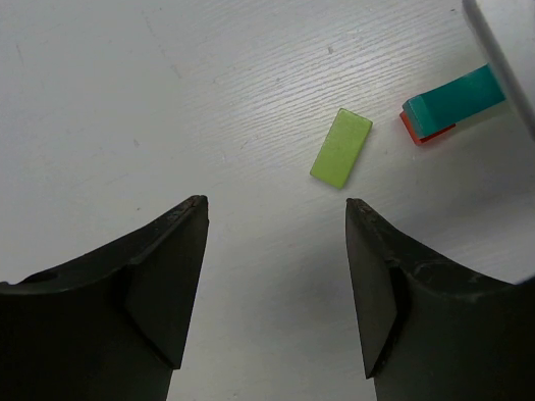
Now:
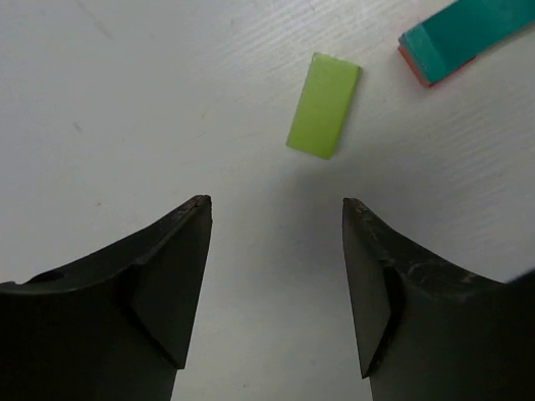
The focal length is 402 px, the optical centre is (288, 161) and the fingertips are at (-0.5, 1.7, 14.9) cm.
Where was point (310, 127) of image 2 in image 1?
[330, 162]
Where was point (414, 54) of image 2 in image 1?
[413, 114]
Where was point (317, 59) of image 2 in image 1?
[342, 113]
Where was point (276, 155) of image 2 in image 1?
[297, 185]
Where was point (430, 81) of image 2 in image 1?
[423, 135]
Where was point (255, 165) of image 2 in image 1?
[277, 192]
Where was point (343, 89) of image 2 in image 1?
[358, 137]
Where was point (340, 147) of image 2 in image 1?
[350, 183]
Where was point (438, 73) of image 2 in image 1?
[430, 130]
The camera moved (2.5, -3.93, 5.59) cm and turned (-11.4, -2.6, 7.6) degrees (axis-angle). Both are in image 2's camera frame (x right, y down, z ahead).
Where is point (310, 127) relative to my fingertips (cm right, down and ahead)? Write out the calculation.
In image 1: (330, 162)
Lens distortion: small
With the camera's turn undone = (330, 162) rotated by (11.4, 2.6, -7.6) degrees = (344, 74)
Shift in y = 74 - 127 = -53 px
Pixels from centre = 74 - 161 = -87 px
Depth = (focal length × move down - pixels from centre × move ahead) / shift = (402 × (-3.93) - (-87) × 5.59) / (-53) = (-1579.86 - (-486.33)) / (-53) = -1093.53 / (-53) = 20.6 cm
Right of the camera = (x - centre x) × depth / focal length = (310 - 288) × 20.6 / 402 = 1.1 cm
Down from the camera = (y - centre y) × depth / focal length = (127 - 161) × 20.6 / 402 = -1.7 cm
From the fingertips = (right, down, depth) - fingertips = (1.1, -1.7, 20.6) - (-0.5, 1.7, 14.9) = (1.6, -3.4, 5.7) cm
Between the fingers? no
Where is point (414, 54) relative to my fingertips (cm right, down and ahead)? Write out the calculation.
In image 1: (413, 114)
Lens distortion: small
With the camera's turn undone = (413, 114) rotated by (11.4, 2.6, -7.6) degrees = (427, 10)
Shift in y = 10 - 54 = -44 px
Pixels from centre = 10 - 161 = -151 px
Depth = (focal length × move down - pixels from centre × move ahead) / shift = (402 × (-3.93) - (-151) × 5.59) / (-44) = (-1579.86 - (-844.09)) / (-44) = -735.77 / (-44) = 16.7 cm
Right of the camera = (x - centre x) × depth / focal length = (414 - 288) × 16.7 / 402 = 5.2 cm
Down from the camera = (y - centre y) × depth / focal length = (54 - 161) × 16.7 / 402 = -4.4 cm
From the fingertips = (right, down, depth) - fingertips = (5.2, -4.4, 16.7) - (-0.5, 1.7, 14.9) = (5.7, -6.1, 1.8) cm
Between the fingers? no
